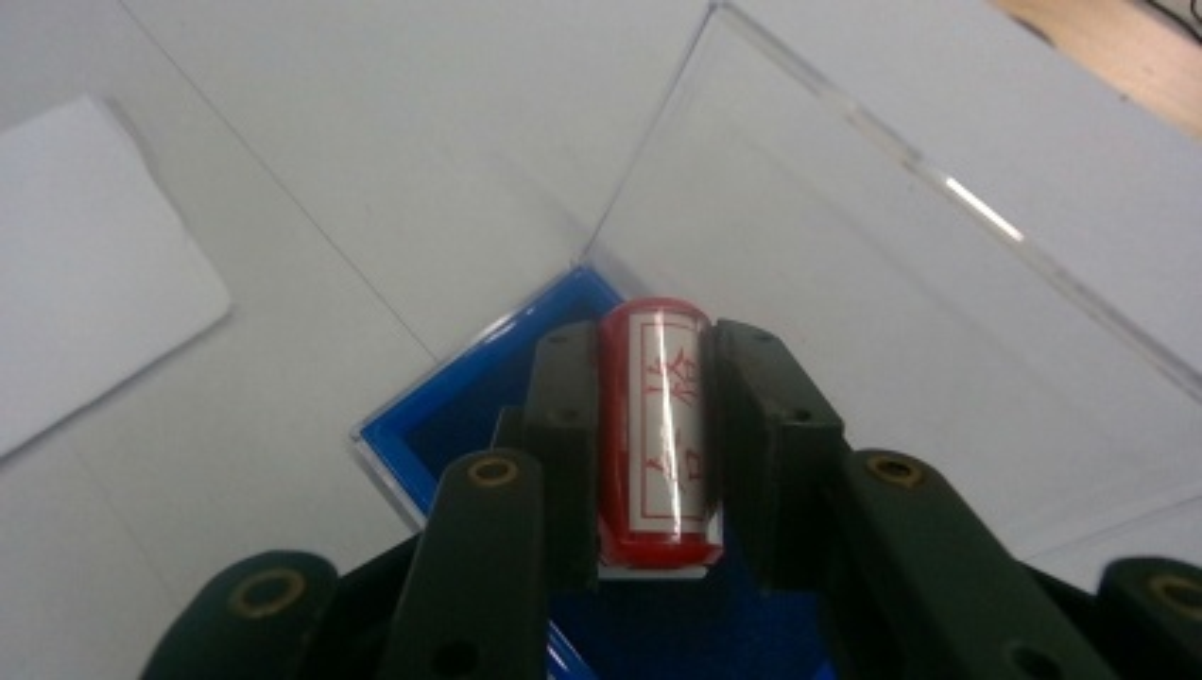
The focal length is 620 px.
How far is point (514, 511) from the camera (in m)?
0.063
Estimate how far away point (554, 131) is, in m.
0.232
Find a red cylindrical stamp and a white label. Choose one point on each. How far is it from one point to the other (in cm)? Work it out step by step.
Red cylindrical stamp: at (661, 534), depth ≈ 8.3 cm
White label: at (664, 434), depth ≈ 8.9 cm
Gap across the image ≈ 1.3 cm
Depth gap = 8.9 - 8.3 = 0.6 cm
Straight-line distance = √(gap across the image² + depth gap²) = √(1.3² + 0.6²) = 1.4 cm
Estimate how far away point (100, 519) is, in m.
0.165
